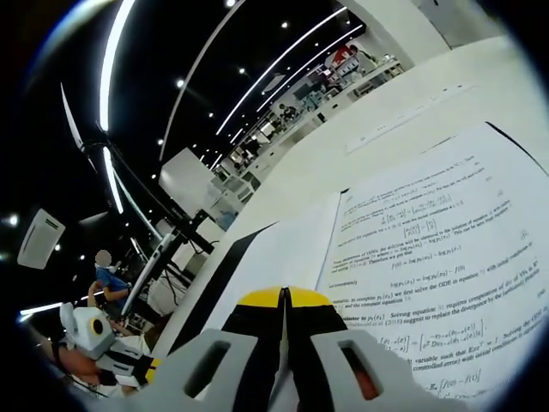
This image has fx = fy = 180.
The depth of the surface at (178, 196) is 161.8 inches.
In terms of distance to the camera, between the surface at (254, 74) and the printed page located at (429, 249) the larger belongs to the surface at (254, 74).
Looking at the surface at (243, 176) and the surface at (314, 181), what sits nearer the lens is the surface at (314, 181).
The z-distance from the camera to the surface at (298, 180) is 16.3 inches.
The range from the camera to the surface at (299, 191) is 13.7 inches.
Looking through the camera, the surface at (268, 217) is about 14.8 inches away.
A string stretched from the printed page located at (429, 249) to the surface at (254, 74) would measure 207.1 inches.
